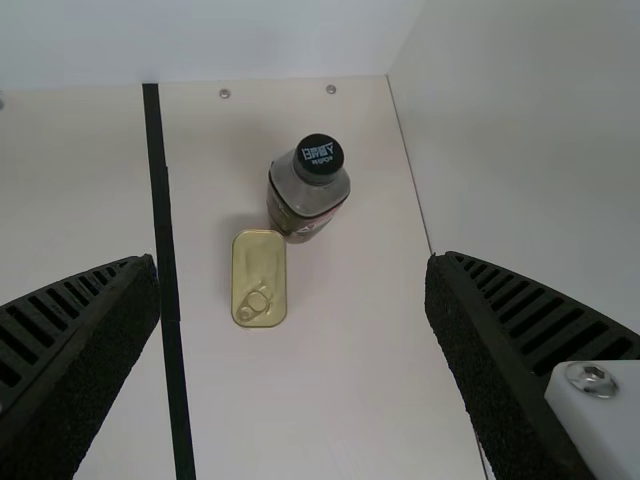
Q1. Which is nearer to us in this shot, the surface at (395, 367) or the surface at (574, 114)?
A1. the surface at (574, 114)

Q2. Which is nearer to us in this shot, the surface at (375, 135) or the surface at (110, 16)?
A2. the surface at (110, 16)

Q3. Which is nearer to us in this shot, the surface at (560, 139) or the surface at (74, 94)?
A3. the surface at (560, 139)

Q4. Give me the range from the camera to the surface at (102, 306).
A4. ~87 millimetres

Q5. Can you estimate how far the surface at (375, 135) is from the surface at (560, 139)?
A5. ~260 millimetres

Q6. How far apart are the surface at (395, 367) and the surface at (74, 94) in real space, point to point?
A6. ~493 millimetres

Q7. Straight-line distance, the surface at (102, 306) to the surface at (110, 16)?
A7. ~408 millimetres

